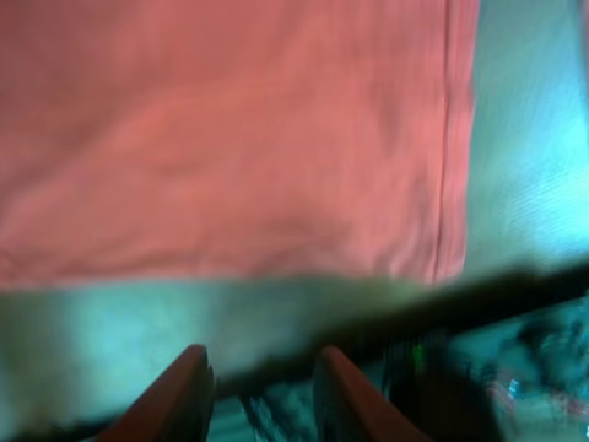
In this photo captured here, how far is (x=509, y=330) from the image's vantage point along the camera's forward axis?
25.4cm

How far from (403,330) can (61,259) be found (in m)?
0.27

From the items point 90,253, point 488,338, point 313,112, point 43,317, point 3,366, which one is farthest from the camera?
point 3,366

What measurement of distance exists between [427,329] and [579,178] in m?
0.13

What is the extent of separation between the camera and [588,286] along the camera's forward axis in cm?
26.5

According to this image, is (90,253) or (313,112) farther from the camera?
(90,253)

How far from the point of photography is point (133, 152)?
0.841 feet

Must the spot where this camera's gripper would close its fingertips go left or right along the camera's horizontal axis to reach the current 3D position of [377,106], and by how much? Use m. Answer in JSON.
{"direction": "right", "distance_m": 0.055}

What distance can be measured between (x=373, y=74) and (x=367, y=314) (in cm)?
16.5

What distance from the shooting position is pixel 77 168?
266 mm

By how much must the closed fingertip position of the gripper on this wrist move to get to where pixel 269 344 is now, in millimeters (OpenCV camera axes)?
(-12, 63, 222)

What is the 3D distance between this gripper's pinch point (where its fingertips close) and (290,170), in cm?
17.1

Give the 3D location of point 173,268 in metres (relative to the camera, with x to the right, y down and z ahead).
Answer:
(-0.092, 0.036, 0.294)

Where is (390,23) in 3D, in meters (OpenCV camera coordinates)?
(0.050, -0.103, 0.211)

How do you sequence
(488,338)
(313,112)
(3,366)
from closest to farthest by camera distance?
1. (313,112)
2. (488,338)
3. (3,366)

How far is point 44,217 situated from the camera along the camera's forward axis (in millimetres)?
287

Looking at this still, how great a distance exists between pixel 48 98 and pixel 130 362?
0.23 m

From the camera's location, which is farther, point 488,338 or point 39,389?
point 39,389

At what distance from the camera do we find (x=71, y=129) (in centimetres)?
25.4

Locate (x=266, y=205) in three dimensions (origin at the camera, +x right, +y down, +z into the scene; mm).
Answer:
(-19, -10, 264)

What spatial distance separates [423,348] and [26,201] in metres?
0.31

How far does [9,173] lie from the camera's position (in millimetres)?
273

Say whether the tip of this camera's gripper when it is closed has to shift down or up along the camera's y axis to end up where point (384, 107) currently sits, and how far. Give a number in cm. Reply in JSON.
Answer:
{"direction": "up", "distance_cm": 9.9}

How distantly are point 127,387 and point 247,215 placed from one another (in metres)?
0.22

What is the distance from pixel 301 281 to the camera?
0.943 feet

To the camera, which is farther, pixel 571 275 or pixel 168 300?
pixel 168 300

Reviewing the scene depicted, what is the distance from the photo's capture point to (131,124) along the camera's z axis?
0.815 feet
